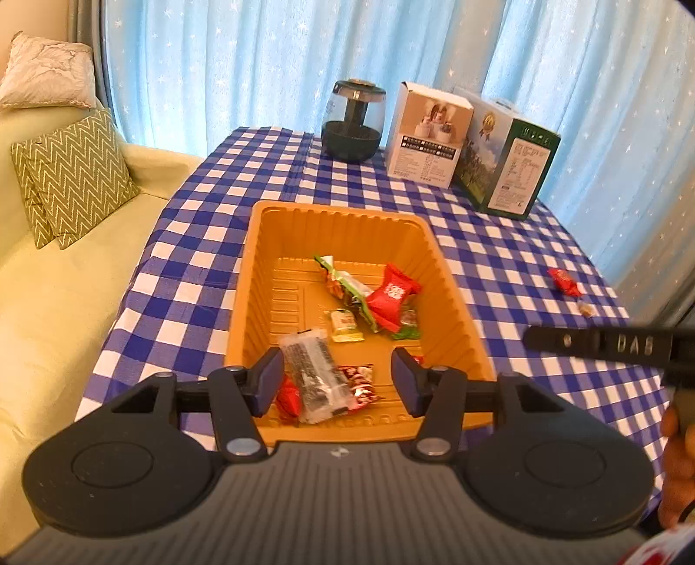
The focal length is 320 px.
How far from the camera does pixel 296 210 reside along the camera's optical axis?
37.1cm

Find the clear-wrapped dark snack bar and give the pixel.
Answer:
(313, 377)

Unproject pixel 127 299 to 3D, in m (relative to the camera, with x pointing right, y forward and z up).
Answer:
(-0.233, 0.303, -0.027)

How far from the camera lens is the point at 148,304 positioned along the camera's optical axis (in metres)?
0.307

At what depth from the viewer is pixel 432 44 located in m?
0.701

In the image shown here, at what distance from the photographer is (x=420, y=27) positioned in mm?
686

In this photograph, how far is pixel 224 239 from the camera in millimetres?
403

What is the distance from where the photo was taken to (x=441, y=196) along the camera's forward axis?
0.605 metres

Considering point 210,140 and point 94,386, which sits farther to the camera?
point 210,140

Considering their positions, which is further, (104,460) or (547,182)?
(547,182)

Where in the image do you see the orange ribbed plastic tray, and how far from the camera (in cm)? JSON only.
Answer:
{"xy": [456, 300], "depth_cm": 30.4}

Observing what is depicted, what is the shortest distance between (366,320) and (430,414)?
25.0cm

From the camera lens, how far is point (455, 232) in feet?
1.672

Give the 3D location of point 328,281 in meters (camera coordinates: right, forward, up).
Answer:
(-0.012, 0.360, -0.007)

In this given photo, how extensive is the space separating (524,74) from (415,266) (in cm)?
69.2

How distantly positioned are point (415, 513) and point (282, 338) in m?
0.261

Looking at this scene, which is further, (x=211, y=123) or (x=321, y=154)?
(x=211, y=123)

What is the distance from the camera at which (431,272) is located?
0.347 metres

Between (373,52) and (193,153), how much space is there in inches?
29.19
